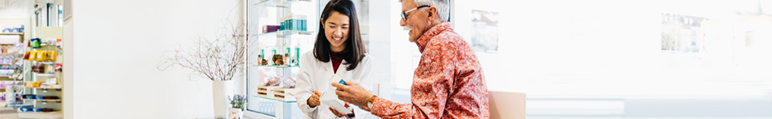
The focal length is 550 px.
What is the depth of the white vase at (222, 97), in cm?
487.1
